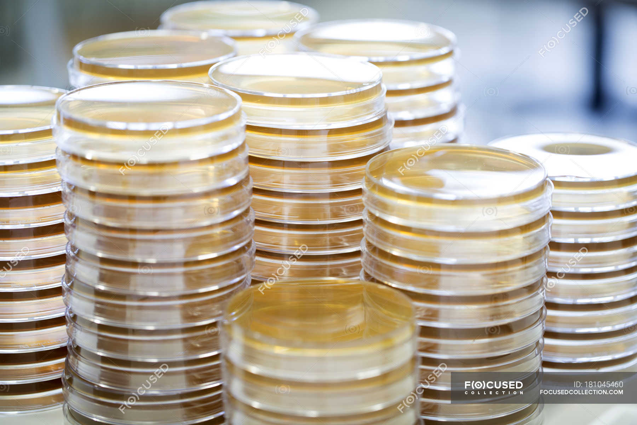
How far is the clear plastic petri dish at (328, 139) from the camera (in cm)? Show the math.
Endpoints: (247, 145), (391, 135)
Actual span ≈ 7.4 cm
Span in pixels = √((391 − 247)² + (145 − 135)²) = 144 px
Focal length ≈ 2870 px
Depth = focal length × actual span / span in pixels = 2870 × 7.4 / 144 = 147.5 cm
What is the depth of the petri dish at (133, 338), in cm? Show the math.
Endpoints: (67, 333), (220, 343)
Actual span ≈ 7.7 cm
Span in pixels = √((220 − 67)² + (343 − 333)²) = 153 px
Depth = focal length × actual span / span in pixels = 2870 × 7.7 / 153 = 144.4 cm
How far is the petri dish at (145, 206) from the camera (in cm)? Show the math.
Endpoints: (65, 207), (252, 200)
Actual span ≈ 9.3 cm
Span in pixels = √((252 − 65)² + (207 − 200)²) = 187 px
Depth = focal length × actual span / span in pixels = 2870 × 9.3 / 187 = 142.7 cm
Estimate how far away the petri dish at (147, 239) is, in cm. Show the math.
Endpoints: (67, 238), (253, 233)
Actual span ≈ 9.3 cm
Span in pixels = √((253 − 67)² + (238 − 233)²) = 186 px
Depth = focal length × actual span / span in pixels = 2870 × 9.3 / 186 = 143.5 cm
